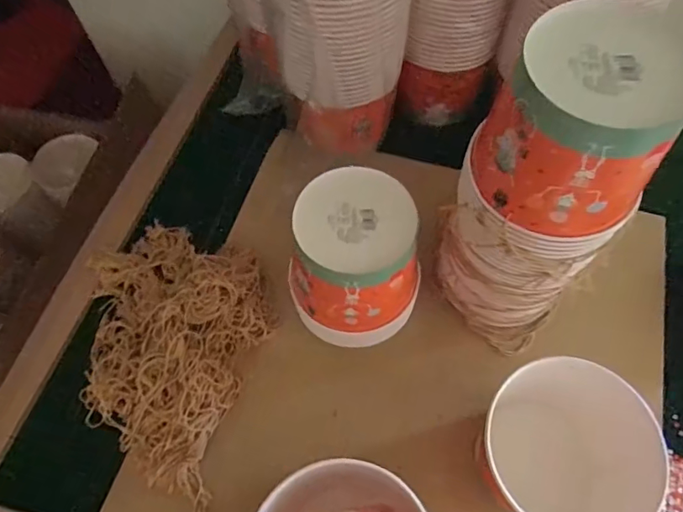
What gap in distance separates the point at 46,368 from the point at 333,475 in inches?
15.93

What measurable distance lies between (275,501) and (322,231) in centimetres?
25.6

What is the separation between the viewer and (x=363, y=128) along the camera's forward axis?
0.706m

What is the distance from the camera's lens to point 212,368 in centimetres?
59.4

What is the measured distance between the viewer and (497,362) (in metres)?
0.639

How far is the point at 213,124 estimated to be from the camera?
0.843 metres

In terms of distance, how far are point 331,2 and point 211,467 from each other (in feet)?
1.723

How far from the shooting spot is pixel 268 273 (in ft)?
2.257

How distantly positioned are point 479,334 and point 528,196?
0.883 feet

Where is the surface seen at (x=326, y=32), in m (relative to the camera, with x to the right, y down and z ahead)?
(-0.016, -0.238, 0.541)

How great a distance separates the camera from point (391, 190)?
0.549m

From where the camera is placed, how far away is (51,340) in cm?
65.1

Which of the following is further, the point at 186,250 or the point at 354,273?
the point at 186,250

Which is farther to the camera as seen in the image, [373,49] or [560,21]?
[373,49]

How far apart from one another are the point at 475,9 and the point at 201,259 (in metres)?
0.457

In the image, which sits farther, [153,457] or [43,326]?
[43,326]

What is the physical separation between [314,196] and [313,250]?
0.064 meters

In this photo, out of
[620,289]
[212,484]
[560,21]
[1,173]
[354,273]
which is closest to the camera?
[560,21]

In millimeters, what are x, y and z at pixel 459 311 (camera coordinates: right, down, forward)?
(155, 74, 667)

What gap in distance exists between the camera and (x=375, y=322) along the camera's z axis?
59.1 centimetres

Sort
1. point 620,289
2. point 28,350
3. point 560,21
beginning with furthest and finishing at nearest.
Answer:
point 620,289 → point 28,350 → point 560,21

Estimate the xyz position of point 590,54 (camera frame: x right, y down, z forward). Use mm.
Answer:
(191, -154, 385)

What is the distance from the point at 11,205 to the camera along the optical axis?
1149 mm
